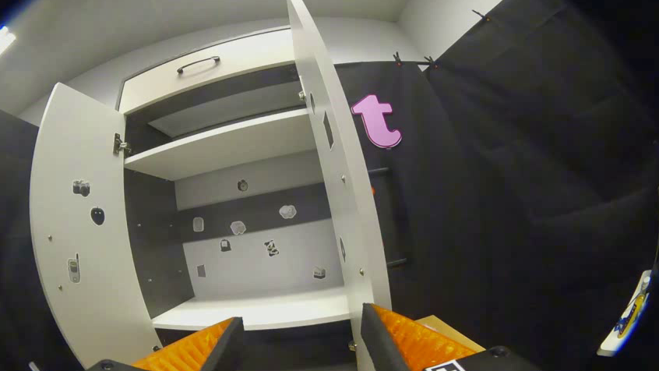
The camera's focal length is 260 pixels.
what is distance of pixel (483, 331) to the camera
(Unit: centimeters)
85.4 centimeters
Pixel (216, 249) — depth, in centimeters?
69.8 centimeters
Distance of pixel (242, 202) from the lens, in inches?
28.6 inches
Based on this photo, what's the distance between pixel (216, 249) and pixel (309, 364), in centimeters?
48.6 centimeters
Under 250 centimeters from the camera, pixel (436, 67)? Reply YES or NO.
YES
